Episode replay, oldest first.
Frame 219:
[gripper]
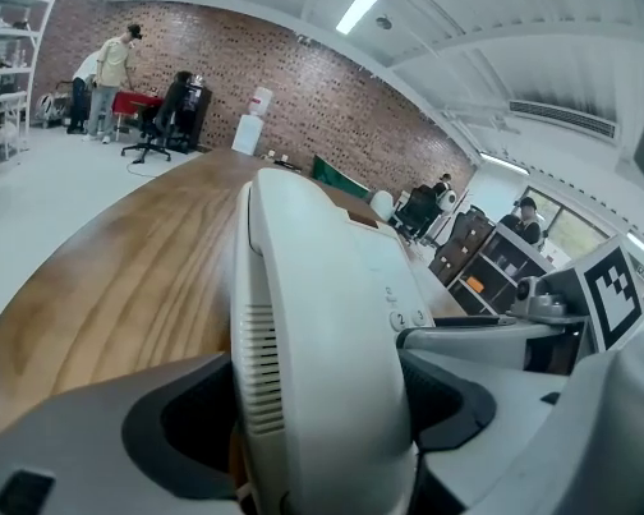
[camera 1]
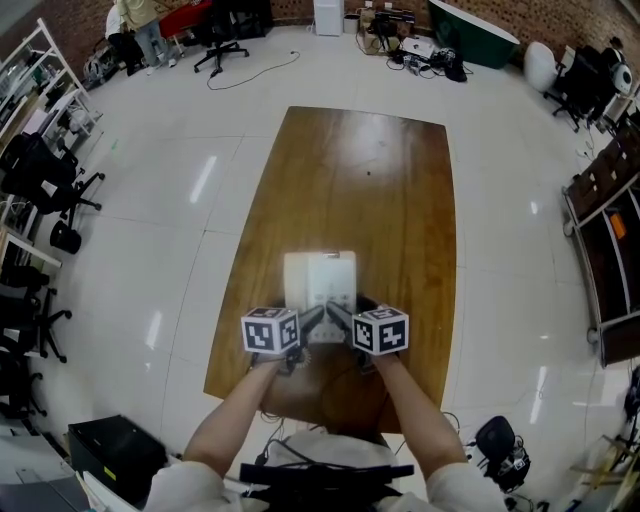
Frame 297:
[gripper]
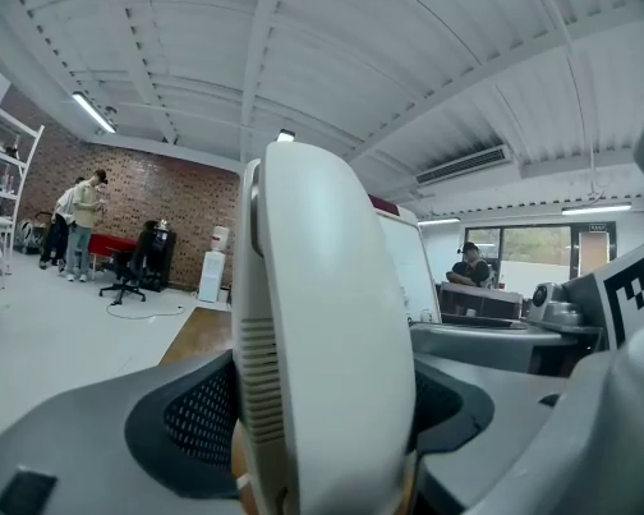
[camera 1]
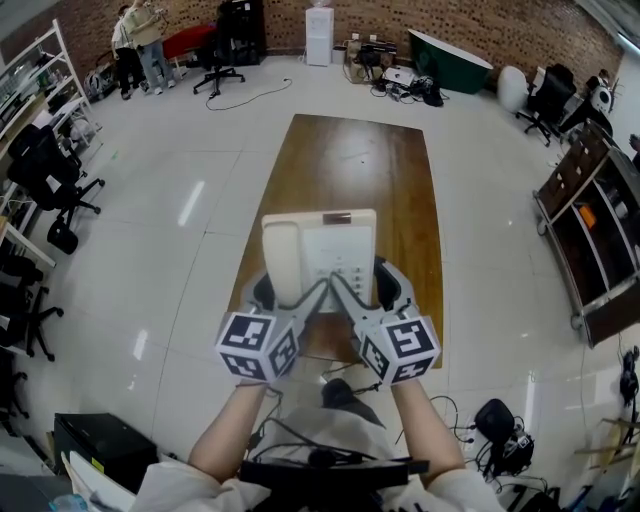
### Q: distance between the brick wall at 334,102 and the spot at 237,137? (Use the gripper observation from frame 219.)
Close to 1.67 meters.

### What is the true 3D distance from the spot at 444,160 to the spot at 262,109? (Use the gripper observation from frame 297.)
2.62 meters or so.

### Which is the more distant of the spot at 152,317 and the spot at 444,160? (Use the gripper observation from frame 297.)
the spot at 444,160

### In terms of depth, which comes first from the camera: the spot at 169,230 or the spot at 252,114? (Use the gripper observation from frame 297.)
The nearer one is the spot at 252,114.

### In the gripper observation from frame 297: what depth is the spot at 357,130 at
I'd estimate 2.23 meters.

